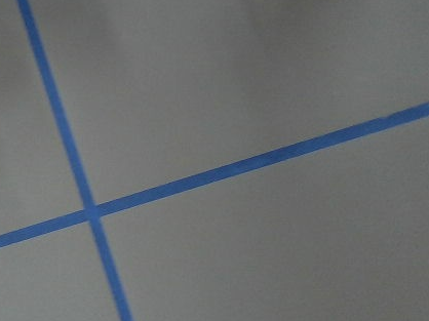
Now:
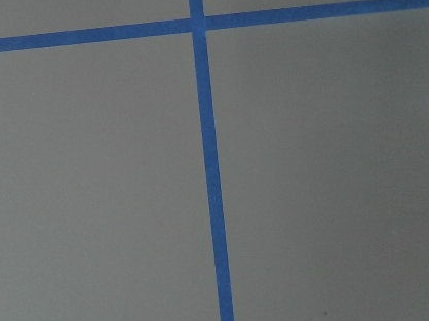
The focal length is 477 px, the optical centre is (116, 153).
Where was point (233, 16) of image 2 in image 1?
[120, 200]
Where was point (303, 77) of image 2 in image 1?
[194, 242]
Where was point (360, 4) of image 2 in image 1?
[232, 166]
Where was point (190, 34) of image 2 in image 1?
[87, 222]
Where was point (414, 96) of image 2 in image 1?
[304, 242]
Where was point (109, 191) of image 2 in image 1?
out of view
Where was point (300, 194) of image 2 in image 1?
out of view
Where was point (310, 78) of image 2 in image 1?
[201, 242]
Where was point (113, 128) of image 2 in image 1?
[38, 316]
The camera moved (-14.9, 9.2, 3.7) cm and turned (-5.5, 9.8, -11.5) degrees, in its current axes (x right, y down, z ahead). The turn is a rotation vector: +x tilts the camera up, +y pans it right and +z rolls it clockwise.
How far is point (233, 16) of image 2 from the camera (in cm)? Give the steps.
Same point in image 1: (120, 200)
Lens distortion: small
Corrected for the turn = (120, 200) rotated by (5.5, -9.8, 11.5) degrees = (33, 146)
Parallax in x = 33 - 233 = -200 px
Pixels from centre = 33 - 116 = -83 px
Depth = (focal length × move right - pixels from centre × move ahead) / parallax = (477 × (-14.9) - (-83) × 3.7) / (-200) = (-7107.3 - (-307.1)) / (-200) = -6800.2 / (-200) = 34.0 cm
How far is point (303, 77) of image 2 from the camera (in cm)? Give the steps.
Same point in image 1: (194, 242)
Lens distortion: small
Corrected for the turn = (194, 242) rotated by (5.5, -9.8, 11.5) degrees = (97, 200)
Parallax in x = 97 - 303 = -206 px
Pixels from centre = 97 - 116 = -19 px
Depth = (focal length × move right - pixels from centre × move ahead) / parallax = (477 × (-14.9) - (-19) × 3.7) / (-206) = (-7107.3 - (-70.3)) / (-206) = -7037 / (-206) = 34.2 cm
